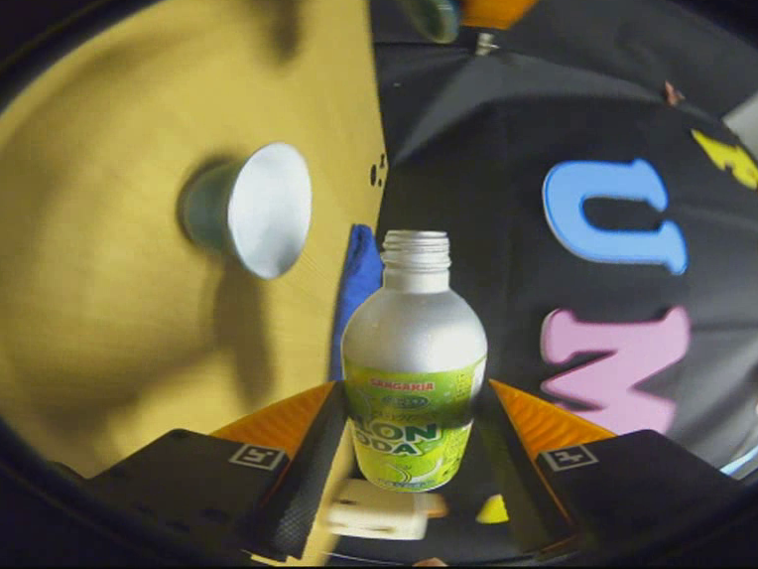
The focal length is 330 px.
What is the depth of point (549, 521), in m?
0.05
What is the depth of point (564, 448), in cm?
7.9
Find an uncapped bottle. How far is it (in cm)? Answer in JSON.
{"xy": [413, 353], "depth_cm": 11.3}
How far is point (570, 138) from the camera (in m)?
0.53
